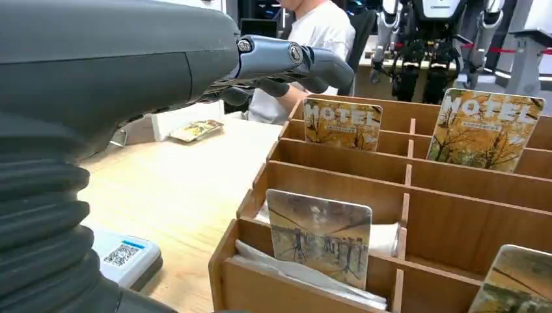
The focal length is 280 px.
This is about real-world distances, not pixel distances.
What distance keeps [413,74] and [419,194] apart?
222.0cm

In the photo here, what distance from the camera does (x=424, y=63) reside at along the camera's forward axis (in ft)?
6.70

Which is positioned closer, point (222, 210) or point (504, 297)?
point (504, 297)

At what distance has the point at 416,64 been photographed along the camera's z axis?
80.95 inches

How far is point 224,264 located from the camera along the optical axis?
0.534 ft

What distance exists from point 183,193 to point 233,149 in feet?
0.57

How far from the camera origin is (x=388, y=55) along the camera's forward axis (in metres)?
2.22

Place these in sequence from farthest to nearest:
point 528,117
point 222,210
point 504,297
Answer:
point 222,210
point 528,117
point 504,297

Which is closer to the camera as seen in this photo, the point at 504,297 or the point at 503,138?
the point at 504,297

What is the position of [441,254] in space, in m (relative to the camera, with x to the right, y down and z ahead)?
(0.109, 0.063, 0.184)

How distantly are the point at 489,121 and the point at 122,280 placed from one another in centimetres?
27.3

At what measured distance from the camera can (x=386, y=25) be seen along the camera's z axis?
2.12 metres

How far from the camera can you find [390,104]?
0.23 meters

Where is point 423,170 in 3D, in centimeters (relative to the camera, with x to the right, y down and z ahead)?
(10.0, 0.8, 19.0)

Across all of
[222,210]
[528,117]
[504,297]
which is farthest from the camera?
[222,210]

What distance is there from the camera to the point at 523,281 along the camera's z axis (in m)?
0.12

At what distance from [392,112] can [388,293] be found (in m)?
0.14

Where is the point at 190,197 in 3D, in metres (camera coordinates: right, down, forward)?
(-0.107, 0.050, 0.358)

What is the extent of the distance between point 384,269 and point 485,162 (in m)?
0.11

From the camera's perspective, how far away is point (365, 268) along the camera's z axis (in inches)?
5.75

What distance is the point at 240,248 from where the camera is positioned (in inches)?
6.99

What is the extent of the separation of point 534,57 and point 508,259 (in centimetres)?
383.9

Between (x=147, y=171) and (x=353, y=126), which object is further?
(x=147, y=171)
